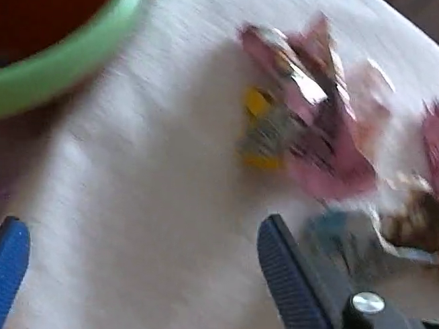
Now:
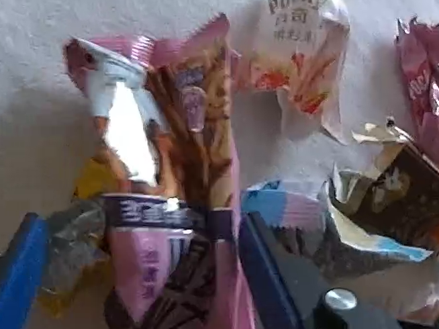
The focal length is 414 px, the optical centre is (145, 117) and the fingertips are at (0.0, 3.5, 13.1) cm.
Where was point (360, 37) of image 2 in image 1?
[394, 114]
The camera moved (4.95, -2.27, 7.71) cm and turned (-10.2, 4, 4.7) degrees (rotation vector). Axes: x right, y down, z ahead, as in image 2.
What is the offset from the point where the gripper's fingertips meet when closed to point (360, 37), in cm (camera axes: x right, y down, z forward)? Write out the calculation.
In image 1: (394, 114)
Lens distortion: too large to triangulate
Estimated depth ≈ 25.6 cm
Right of the camera ≈ 14.9 cm
Down from the camera ≈ -5.5 cm
From the fingertips = (right, down, depth) − fingertips = (14.9, -5.5, 25.6) − (0.0, 3.5, 13.1) = (14.9, -9.0, 12.5) cm
Between the fingers? no
